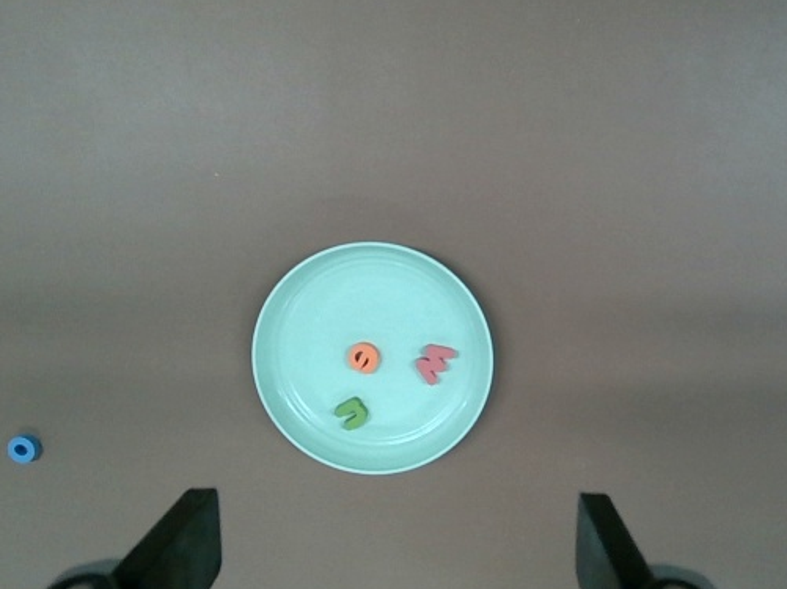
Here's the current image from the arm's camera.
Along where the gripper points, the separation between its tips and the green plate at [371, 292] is 34.6cm.
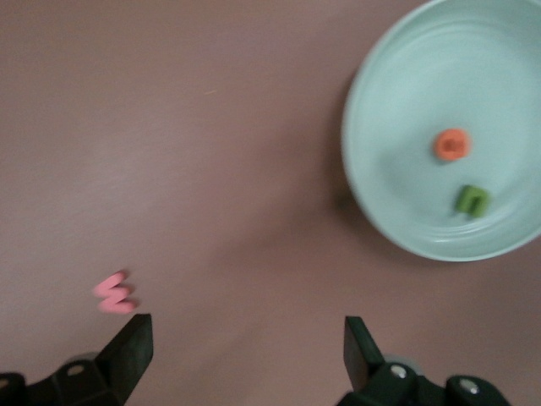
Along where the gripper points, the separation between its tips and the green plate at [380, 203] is 10.2cm.
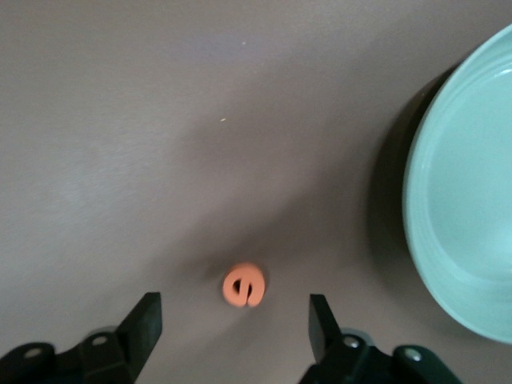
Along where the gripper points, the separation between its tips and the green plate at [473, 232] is 3.4cm.
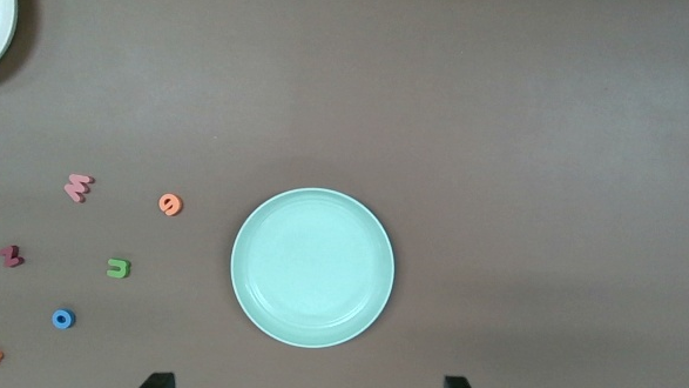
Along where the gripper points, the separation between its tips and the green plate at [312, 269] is 40.4cm.
